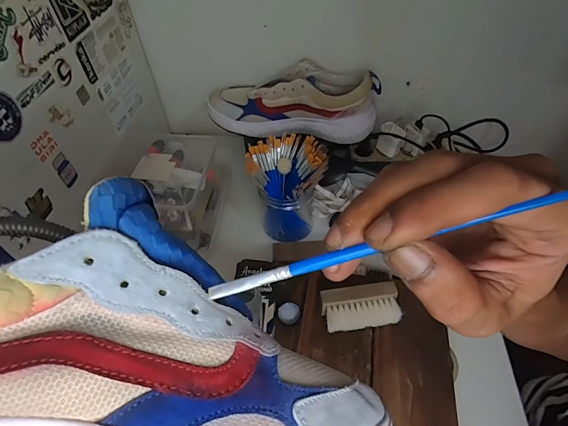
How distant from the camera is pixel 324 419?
0.165m

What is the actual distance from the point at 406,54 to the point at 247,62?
0.418 metres

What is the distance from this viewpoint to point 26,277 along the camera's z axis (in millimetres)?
132

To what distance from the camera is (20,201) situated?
400 mm

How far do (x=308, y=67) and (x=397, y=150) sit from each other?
215mm

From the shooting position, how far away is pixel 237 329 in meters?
0.166

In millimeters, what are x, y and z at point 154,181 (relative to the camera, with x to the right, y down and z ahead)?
(-201, -49, 535)

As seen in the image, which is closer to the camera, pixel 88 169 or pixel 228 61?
pixel 88 169

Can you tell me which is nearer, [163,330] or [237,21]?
[163,330]

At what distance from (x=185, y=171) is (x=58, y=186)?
0.561 feet

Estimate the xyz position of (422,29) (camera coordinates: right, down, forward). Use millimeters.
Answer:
(298, -394, 745)

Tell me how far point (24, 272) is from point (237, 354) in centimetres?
9.2

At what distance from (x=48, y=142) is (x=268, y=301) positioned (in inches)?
13.39

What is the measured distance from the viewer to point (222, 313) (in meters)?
0.167

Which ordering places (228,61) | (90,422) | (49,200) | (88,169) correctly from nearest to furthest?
(90,422) < (49,200) < (88,169) < (228,61)

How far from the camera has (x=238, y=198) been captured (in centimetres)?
65.8

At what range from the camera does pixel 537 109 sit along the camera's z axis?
2.372ft

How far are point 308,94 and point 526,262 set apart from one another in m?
0.469

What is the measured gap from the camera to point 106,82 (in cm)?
54.1

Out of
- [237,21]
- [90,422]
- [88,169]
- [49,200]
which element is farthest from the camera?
[237,21]

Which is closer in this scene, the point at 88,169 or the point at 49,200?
the point at 49,200

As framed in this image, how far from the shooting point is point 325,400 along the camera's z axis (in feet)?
0.563

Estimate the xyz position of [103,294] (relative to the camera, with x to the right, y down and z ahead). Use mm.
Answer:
(-75, 34, 143)
